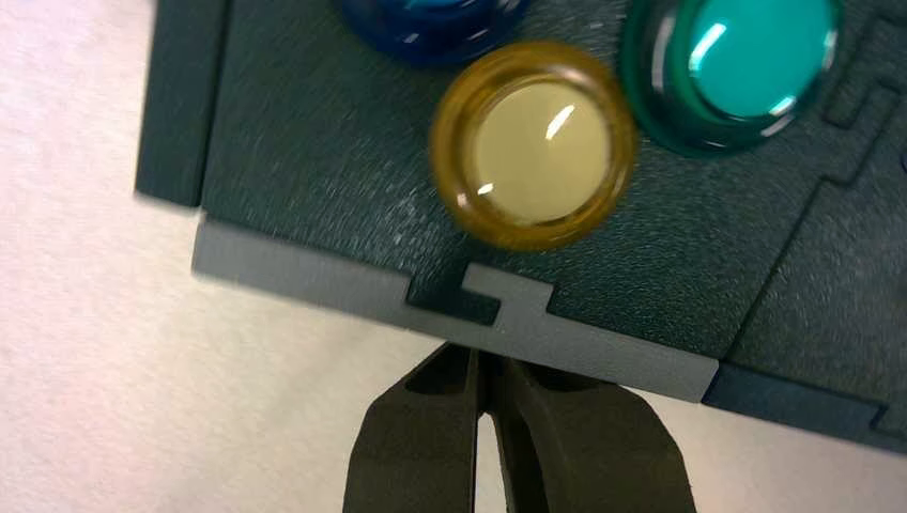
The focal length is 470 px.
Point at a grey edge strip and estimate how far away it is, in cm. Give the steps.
Position in the image: (321, 279)
Endpoints: (198, 232), (718, 370)
Size in pixels = √((718 - 198)² + (370 - 232)²) = 538 px
Real size ≈ 9.9 cm
Depth = focal length · real size / size in pixels = 470 · 9.9 / 538 = 8.6 cm
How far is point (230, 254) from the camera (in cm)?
8.2
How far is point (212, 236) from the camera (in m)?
0.081
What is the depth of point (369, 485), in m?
0.069
